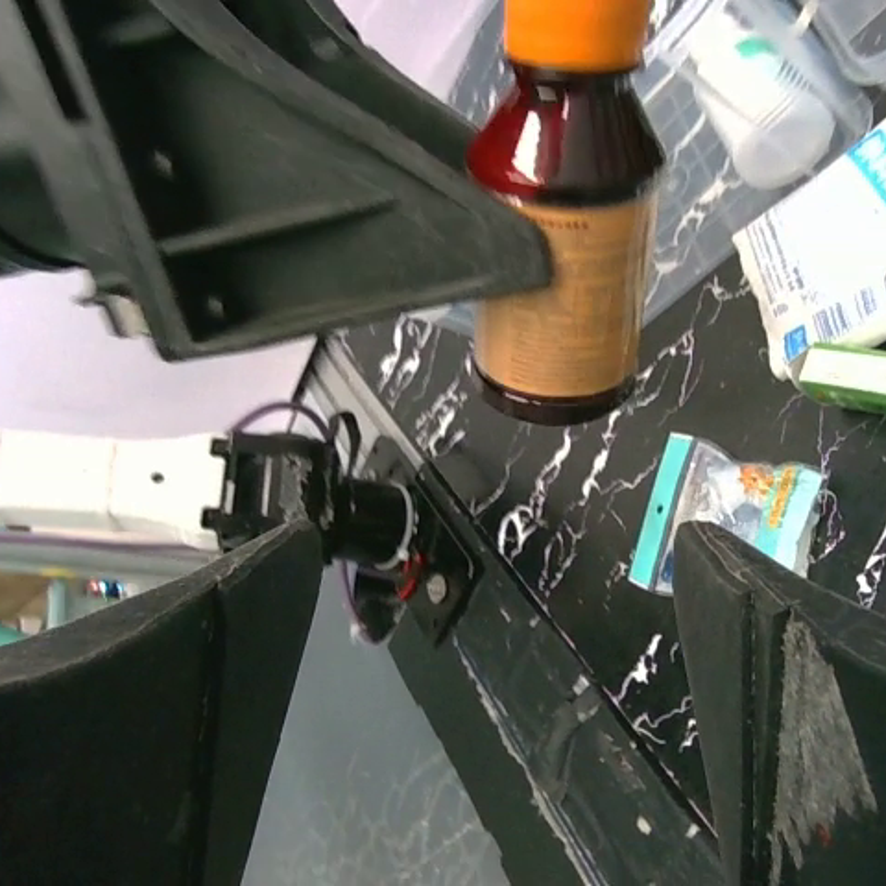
If the bottle at (567, 148) tows the packet at (765, 502) behind it, which way is the pair heading in the image, right or left?
left
Would lifting the packet at (765, 502) straight up in the picture leave it on the left side of the image?
no
